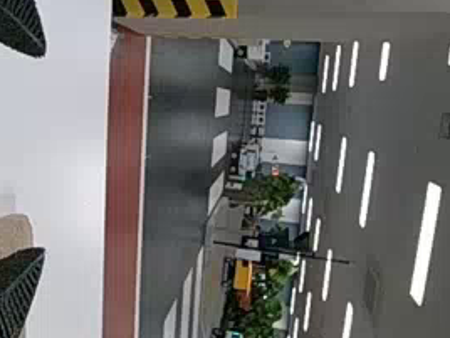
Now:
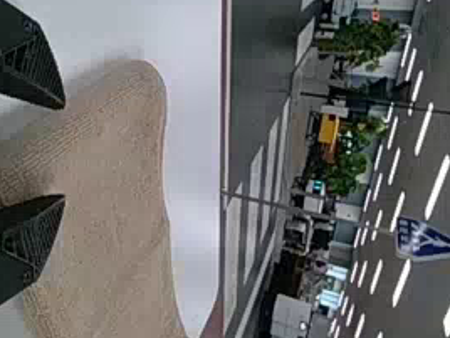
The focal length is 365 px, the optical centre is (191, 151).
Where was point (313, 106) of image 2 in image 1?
[227, 252]
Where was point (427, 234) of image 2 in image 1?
out of view
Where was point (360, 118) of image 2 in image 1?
[272, 261]
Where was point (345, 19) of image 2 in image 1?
[250, 173]
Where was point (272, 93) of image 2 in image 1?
[186, 241]
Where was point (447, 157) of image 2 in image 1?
[349, 304]
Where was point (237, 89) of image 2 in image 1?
[150, 245]
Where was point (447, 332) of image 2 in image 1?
out of view
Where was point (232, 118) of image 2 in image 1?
[144, 275]
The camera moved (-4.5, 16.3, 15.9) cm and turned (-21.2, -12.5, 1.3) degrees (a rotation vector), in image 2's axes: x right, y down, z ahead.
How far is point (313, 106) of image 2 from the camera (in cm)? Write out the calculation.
In image 1: (227, 252)
Lens distortion: small
Corrected for the turn = (227, 252) rotated by (21.2, 12.5, -1.3) degrees = (310, 113)
Parallax in y = 113 − 106 = 7 px, too small to triangulate
Estimated depth ≈ 928.9 cm
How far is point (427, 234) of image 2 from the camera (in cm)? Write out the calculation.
In image 1: out of view, so can't triangulate
Estimated depth ≈ 291.7 cm
